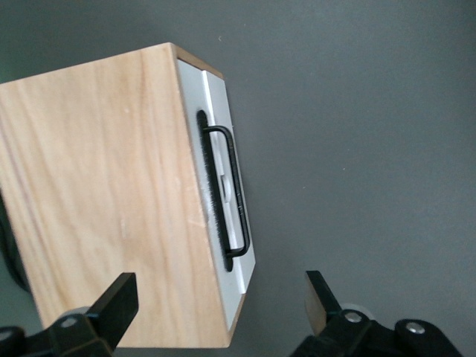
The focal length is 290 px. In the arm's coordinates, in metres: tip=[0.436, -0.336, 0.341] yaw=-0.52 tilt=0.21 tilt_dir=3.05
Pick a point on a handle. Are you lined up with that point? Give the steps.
Handle: at (230, 253)
Where the gripper would land: (273, 182)
Offset right in the image ~ -0.040 m
Offset up in the image ~ -0.063 m
Image right, in the arm's axes = (cos(yaw), sin(yaw)) = (cos(-0.52), sin(-0.52)) = (0.868, -0.497)
Image up, in the arm's axes = (-sin(yaw), cos(yaw)) = (0.497, 0.868)
Move = offset right * image right + offset up * image up = -0.040 * (0.868, -0.497) + (-0.063) * (0.497, 0.868) = (-0.066, -0.035) m
New position = tip + move = (0.436, -0.336) + (-0.066, -0.035) = (0.370, -0.371) m
Distance to move = sqrt((-0.066)**2 + (-0.035)**2) = 0.075 m
Lined up (within 0.02 m)? 0.075 >= 0.02, so no
